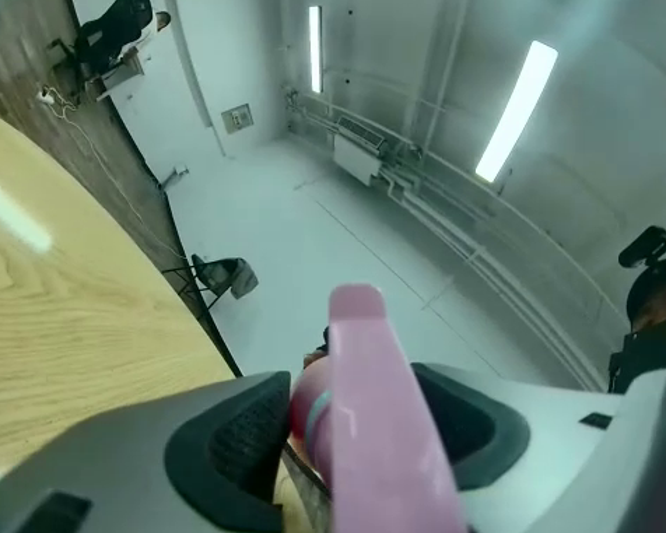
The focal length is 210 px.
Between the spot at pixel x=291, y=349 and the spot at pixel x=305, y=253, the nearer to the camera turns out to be the spot at pixel x=291, y=349.
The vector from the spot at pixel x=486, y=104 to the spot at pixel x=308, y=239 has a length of 11 ft.
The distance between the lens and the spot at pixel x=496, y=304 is 9 ft.
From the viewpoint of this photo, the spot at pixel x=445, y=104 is 8 ft away.
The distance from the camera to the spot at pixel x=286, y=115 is 16 ft.
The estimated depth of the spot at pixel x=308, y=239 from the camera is 11 ft.
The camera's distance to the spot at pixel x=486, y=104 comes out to 6 ft.
